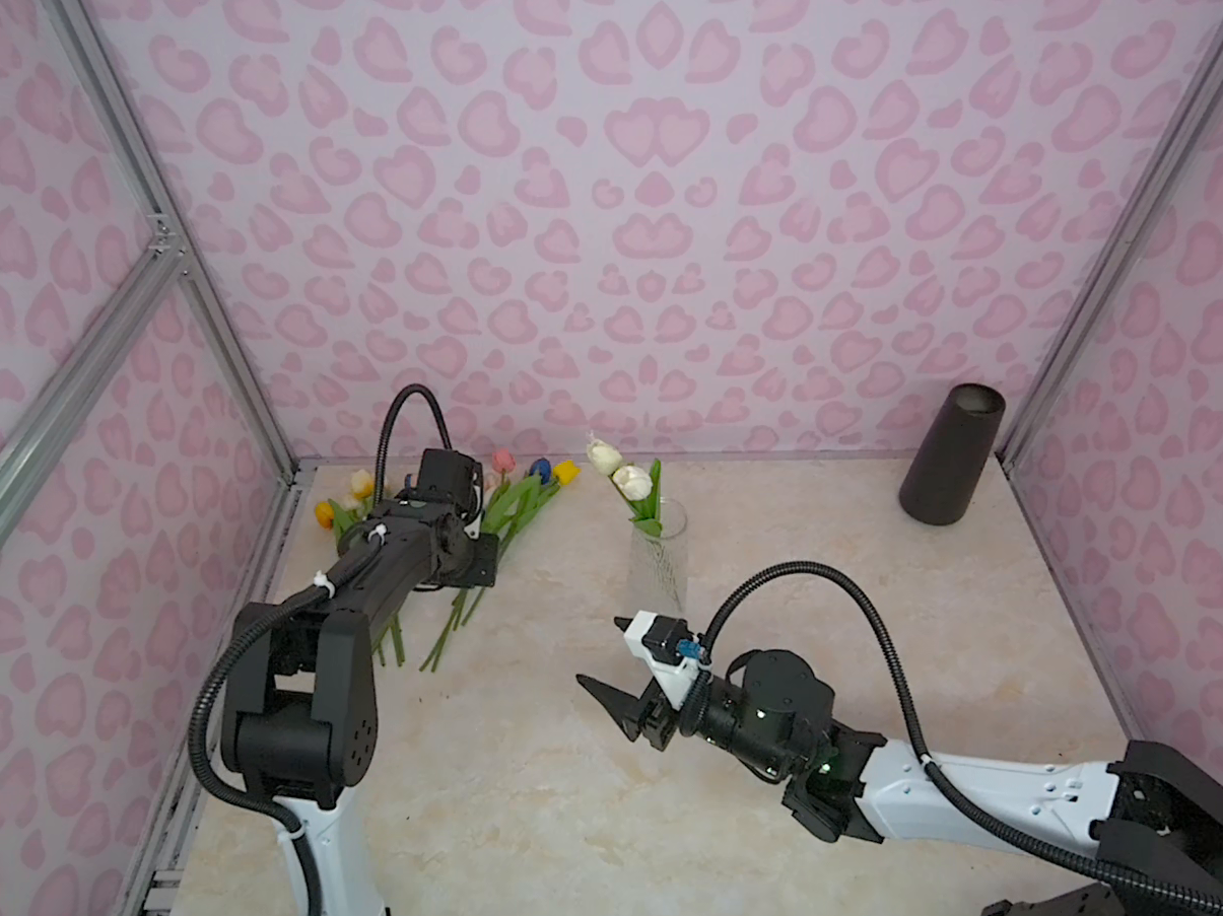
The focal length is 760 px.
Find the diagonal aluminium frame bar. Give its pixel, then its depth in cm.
(61, 389), 74.6 cm
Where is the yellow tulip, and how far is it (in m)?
(561, 476), 1.177 m
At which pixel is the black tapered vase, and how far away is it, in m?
(947, 467), 1.079 m
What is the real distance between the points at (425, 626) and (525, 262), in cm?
50.4
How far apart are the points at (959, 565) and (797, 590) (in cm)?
24.8
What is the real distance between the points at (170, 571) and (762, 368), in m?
0.856
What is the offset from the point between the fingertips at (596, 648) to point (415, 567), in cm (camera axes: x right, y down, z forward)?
-16.2, -8.3, -5.9
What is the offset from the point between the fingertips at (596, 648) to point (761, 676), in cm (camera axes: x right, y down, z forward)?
13.4, -0.1, -14.2
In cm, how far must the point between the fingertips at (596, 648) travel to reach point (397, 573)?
21.0
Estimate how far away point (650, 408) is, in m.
1.183
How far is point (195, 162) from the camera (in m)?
0.894
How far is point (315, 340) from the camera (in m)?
1.084
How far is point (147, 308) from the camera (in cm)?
85.7
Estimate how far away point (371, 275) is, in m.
1.007
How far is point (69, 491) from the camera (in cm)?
79.8
